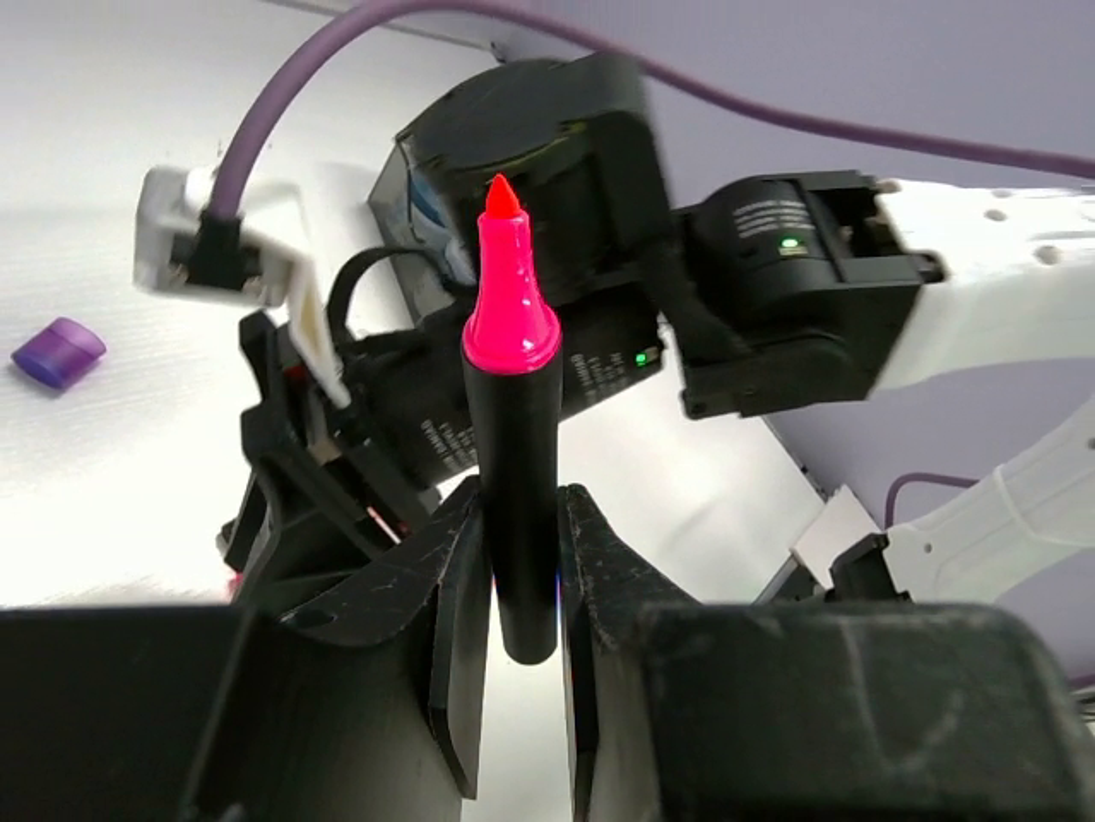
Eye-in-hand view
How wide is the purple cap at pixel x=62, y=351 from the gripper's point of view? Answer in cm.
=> About 3.3 cm.
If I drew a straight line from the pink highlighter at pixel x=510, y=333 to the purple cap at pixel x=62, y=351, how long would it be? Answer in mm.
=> Estimated: 323 mm.
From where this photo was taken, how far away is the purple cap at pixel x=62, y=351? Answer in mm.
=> Approximately 325 mm.
